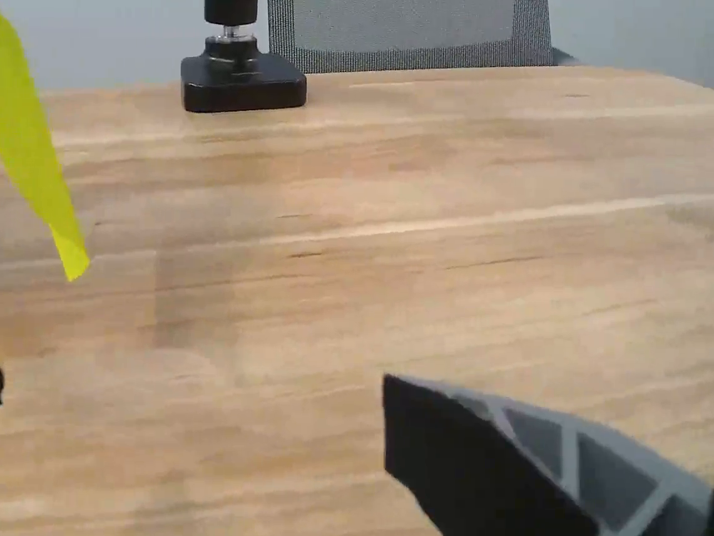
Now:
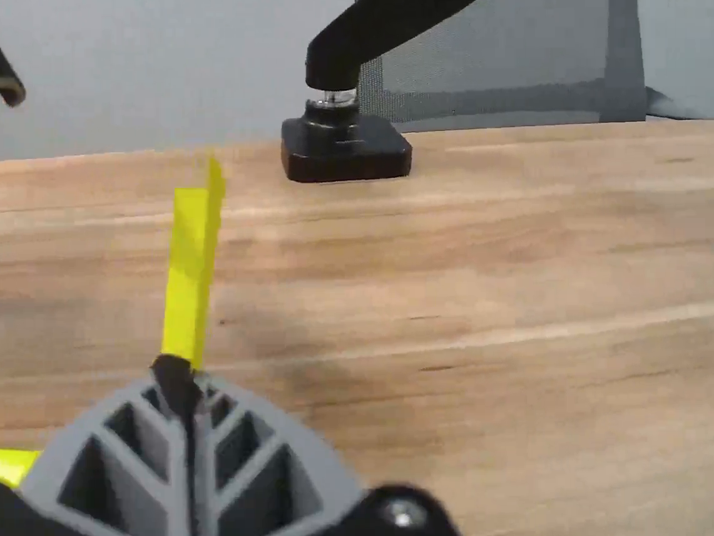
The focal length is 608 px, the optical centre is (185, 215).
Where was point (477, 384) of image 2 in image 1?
[345, 267]
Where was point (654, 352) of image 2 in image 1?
[528, 242]
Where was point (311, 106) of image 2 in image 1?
[211, 42]
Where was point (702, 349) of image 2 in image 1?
[578, 240]
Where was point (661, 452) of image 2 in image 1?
[529, 322]
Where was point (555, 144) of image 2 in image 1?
[450, 83]
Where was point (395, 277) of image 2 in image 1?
[277, 184]
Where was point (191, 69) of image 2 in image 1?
[116, 40]
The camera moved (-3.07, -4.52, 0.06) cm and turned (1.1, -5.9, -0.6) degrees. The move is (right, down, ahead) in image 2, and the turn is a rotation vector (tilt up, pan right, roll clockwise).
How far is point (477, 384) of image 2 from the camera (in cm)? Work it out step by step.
In image 1: (345, 267)
Lens distortion: too large to triangulate
Estimated depth: about 25.7 cm
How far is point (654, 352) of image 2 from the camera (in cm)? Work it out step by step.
In image 1: (528, 242)
Lens distortion: too large to triangulate
Estimated depth: about 26.2 cm
